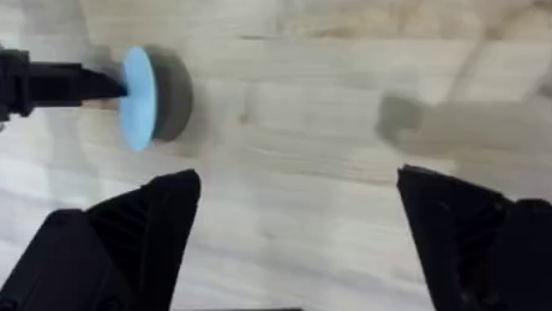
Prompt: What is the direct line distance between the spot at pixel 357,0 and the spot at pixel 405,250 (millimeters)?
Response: Roughly 236 millimetres.

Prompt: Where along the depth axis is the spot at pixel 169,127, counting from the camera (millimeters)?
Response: Roughly 514 millimetres.

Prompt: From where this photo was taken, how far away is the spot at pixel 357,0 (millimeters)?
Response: Roughly 388 millimetres.

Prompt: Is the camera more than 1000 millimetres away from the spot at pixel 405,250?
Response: No.

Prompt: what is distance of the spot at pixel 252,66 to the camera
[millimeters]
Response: Roughly 449 millimetres.

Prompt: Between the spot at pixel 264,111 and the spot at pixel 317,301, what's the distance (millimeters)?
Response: Roughly 211 millimetres.

